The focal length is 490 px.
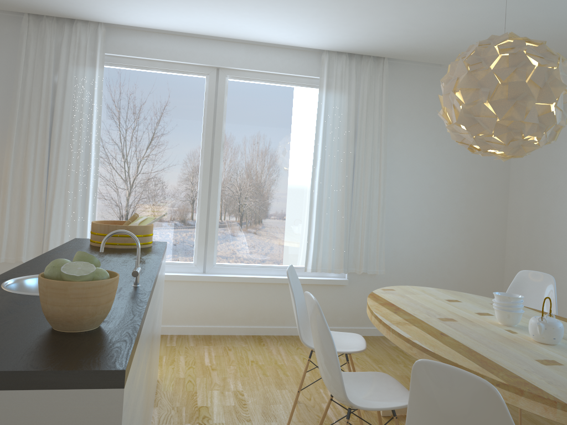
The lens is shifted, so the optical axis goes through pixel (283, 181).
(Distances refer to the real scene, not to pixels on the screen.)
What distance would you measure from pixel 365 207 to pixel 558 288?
1.83 meters

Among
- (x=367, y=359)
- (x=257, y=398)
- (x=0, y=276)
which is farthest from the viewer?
(x=367, y=359)

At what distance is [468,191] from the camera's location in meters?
4.99

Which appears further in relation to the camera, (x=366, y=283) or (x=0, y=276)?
(x=366, y=283)

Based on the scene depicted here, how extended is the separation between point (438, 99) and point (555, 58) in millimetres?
2702

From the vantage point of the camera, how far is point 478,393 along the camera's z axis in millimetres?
1301

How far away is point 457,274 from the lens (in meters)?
4.96

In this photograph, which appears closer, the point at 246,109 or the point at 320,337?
the point at 320,337

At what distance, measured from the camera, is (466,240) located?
196 inches

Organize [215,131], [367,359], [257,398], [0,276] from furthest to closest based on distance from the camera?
1. [215,131]
2. [367,359]
3. [257,398]
4. [0,276]

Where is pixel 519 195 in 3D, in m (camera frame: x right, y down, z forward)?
(2.37, 0.14, 4.92)

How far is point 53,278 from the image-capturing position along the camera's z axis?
1.29m

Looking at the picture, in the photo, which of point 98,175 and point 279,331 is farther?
point 279,331

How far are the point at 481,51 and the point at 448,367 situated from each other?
1598 mm

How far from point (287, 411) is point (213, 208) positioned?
2.04 metres

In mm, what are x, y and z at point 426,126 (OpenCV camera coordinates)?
(1428, -553, 4908)

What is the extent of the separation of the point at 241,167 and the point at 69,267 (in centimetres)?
337

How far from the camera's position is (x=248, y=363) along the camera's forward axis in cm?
380

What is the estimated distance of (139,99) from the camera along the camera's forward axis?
4.45m

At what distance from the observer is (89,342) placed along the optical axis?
1.22 m

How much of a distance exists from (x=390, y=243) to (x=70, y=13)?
3.54m

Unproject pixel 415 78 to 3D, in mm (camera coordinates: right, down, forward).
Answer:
(1317, -1025, 4887)

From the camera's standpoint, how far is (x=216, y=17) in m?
3.91
